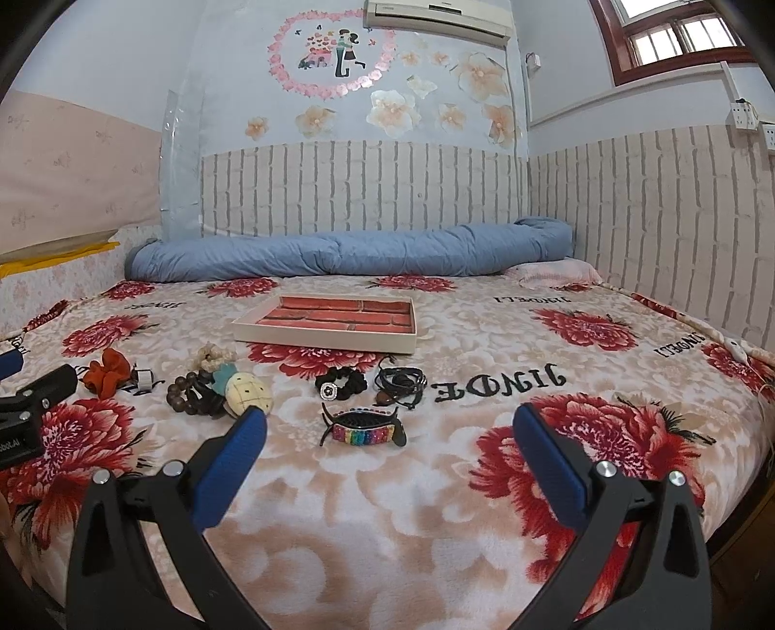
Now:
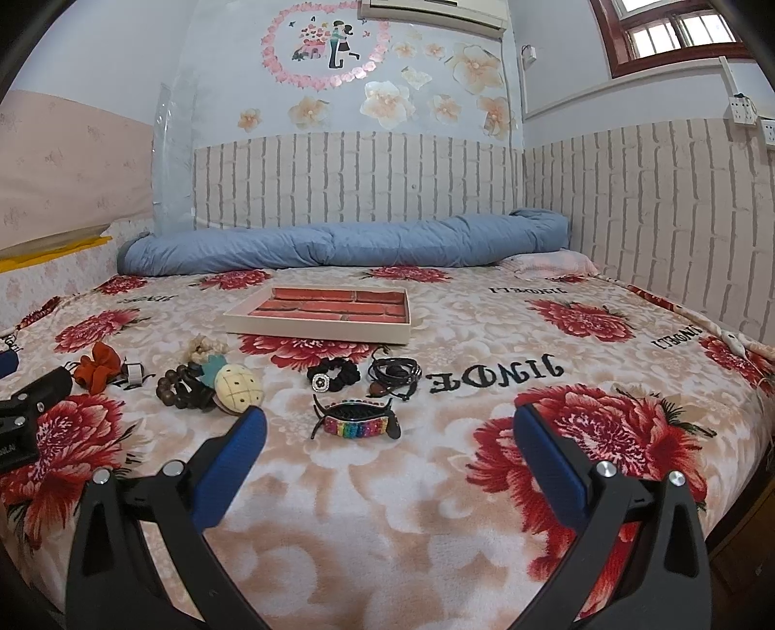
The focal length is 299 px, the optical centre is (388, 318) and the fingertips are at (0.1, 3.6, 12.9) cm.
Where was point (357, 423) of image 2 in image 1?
[365, 431]
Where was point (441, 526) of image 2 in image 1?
[445, 530]
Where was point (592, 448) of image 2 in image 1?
[591, 456]
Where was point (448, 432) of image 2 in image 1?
[452, 439]
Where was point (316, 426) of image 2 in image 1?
[324, 433]
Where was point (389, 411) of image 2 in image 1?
[395, 420]
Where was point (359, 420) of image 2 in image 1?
[366, 428]
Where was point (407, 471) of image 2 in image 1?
[412, 477]
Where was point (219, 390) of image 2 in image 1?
[230, 398]
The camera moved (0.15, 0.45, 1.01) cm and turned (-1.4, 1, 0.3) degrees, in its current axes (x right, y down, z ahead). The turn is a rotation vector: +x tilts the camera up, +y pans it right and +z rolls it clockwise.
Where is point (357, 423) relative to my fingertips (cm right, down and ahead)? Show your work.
Match in image 1: (365, 431)
Lens distortion: small
Without the rotation = (365, 431) rotated by (1.4, -1, -0.3) degrees = (361, 423)
Disparity in x = 361 - 357 = 4 px, too small to triangulate
Estimated depth ≈ 25.5 cm
Right of the camera ≈ -2.7 cm
Down from the camera ≈ 9.4 cm
From the fingertips = (right, down, depth) - fingertips = (-2.7, 9.4, 25.5) - (0.1, 3.6, 12.9) = (-2.8, 5.8, 12.6) cm
Between the fingers? no
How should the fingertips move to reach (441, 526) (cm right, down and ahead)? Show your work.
Match in image 1: (445, 530)
Lens distortion: too large to triangulate
Estimated depth ≈ 16.4 cm
Right of the camera ≈ 3.6 cm
Down from the camera ≈ 14.1 cm
From the fingertips = (right, down, depth) - fingertips = (3.6, 14.1, 16.4) - (0.1, 3.6, 12.9) = (3.5, 10.5, 3.5) cm
Between the fingers? no
